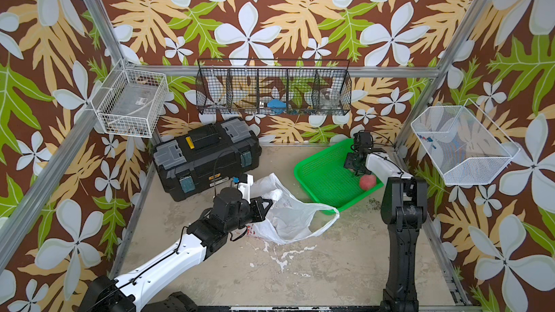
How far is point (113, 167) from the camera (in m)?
0.904
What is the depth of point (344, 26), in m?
0.840
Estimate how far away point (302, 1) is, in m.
0.782
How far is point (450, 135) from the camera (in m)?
0.907
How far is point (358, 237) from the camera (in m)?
0.934
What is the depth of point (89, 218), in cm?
77.6
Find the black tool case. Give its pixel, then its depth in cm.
(187, 166), 92.0 cm
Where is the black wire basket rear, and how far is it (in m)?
(246, 86), 0.995 m
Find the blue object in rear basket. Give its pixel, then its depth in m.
(277, 106), 0.961 m
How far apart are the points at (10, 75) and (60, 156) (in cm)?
19.7
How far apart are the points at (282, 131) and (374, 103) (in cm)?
42.5
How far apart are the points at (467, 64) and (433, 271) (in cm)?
71.0
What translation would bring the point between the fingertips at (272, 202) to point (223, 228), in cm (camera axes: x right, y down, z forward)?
-12.5, 4.0, -17.6
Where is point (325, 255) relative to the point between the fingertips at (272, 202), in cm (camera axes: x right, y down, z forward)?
19.1, 20.2, 10.3
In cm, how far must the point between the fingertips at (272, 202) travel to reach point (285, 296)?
31.1
